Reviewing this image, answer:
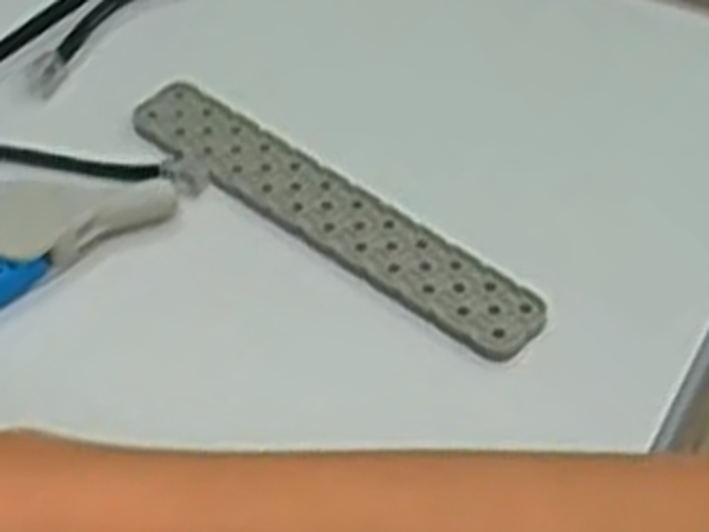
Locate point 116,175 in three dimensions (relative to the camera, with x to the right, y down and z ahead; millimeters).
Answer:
(-73, -28, 486)

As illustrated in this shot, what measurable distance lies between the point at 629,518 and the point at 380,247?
144 millimetres

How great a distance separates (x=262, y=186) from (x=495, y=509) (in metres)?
0.170

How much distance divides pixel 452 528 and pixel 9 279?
16.8cm

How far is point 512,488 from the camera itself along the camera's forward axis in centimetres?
35.7

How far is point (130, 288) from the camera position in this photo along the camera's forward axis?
0.491m

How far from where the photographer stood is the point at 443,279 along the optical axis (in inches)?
18.31

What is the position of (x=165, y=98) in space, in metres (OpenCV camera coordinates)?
(-0.061, -0.054, 0.515)

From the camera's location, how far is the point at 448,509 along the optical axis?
0.350 m

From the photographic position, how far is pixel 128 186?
0.482 m

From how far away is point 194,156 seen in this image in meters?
0.498

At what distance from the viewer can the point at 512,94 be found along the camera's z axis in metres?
0.572

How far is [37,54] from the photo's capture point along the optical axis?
0.525m

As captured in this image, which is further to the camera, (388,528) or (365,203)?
(365,203)

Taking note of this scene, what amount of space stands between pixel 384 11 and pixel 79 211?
6.26 inches

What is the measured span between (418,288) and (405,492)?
4.73 inches

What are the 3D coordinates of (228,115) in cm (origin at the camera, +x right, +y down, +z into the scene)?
(-4.0, -4.8, 50.9)

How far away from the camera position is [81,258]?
489 mm

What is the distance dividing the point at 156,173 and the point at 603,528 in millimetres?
197
